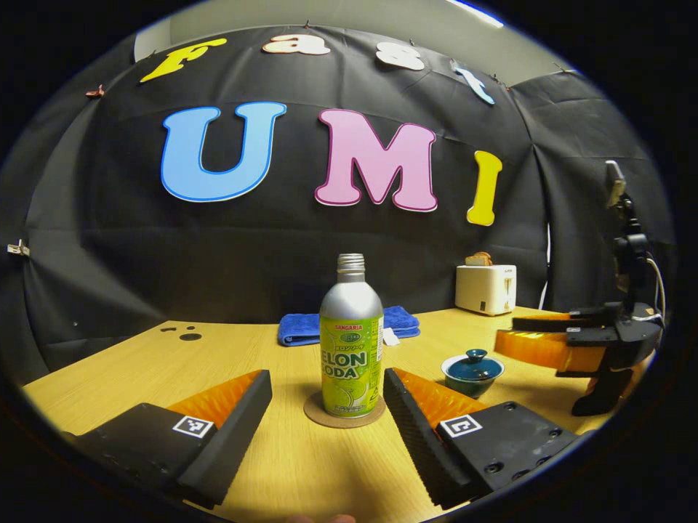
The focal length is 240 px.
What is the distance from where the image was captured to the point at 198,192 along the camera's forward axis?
46.3 centimetres

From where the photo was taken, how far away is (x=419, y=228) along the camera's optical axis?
66.1cm

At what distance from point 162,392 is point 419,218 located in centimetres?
74.0

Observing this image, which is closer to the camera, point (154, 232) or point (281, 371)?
point (281, 371)

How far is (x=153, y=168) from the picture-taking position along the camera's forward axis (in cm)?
41.7

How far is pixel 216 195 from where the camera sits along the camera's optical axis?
477 millimetres

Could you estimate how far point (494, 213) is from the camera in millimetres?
747

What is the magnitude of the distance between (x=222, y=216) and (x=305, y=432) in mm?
532

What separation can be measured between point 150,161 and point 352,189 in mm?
589

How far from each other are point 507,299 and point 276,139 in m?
0.896

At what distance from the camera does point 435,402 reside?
0.297ft

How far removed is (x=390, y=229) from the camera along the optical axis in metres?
0.634

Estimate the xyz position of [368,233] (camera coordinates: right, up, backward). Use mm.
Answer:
(54, 85, -617)

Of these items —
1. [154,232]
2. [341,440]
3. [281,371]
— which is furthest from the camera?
[154,232]

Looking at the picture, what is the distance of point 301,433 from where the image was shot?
0.171 meters

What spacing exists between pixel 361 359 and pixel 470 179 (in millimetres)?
787

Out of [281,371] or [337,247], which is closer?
[281,371]

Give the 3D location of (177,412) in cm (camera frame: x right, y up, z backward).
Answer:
(-7.1, -7.4, -5.7)

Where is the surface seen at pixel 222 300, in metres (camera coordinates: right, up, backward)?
(-0.320, -0.113, -0.523)

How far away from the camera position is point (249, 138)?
0.481 meters

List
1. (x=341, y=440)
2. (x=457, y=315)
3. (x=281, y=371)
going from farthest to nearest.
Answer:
(x=457, y=315) > (x=281, y=371) > (x=341, y=440)

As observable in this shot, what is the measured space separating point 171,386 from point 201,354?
130mm

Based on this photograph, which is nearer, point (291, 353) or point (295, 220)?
point (291, 353)
